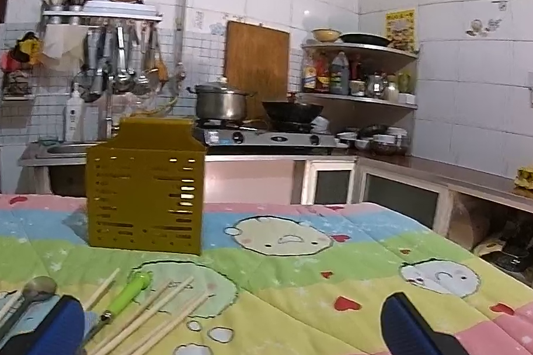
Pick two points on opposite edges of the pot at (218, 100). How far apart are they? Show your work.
Real size ≈ 22.6 cm
Opposite edges: (196, 99), (246, 99)
Size in the image = 246 − 196 = 50 px
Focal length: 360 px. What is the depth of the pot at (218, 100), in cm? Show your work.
Distance = focal length × real size ÷ size in the image = 360 × 22.6 ÷ 50 = 162.7 cm
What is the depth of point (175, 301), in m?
0.328
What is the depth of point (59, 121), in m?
1.609
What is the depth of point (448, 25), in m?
1.689
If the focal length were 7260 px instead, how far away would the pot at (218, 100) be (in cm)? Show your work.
Distance = focal length × real size ÷ size in the image = 7260 × 22.6 ÷ 50 = 3281.5 cm
